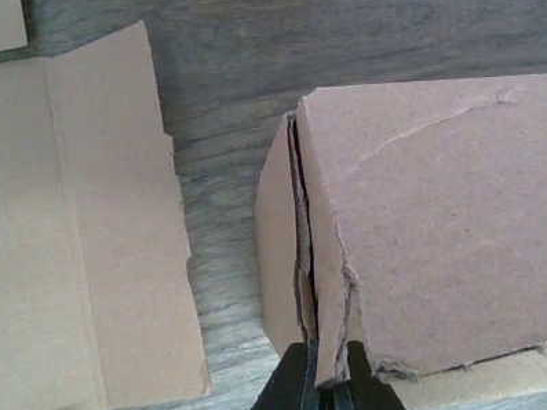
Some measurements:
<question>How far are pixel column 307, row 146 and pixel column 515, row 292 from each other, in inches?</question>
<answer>1.8 inches</answer>
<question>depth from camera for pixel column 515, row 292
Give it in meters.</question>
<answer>0.092 meters</answer>
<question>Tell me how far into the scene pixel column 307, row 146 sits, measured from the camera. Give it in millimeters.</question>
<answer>103 millimeters</answer>
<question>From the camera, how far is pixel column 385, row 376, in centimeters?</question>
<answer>8.6 centimeters</answer>
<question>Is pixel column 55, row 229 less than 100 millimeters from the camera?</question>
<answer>no</answer>
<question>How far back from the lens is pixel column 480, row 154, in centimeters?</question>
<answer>10.4 centimeters</answer>
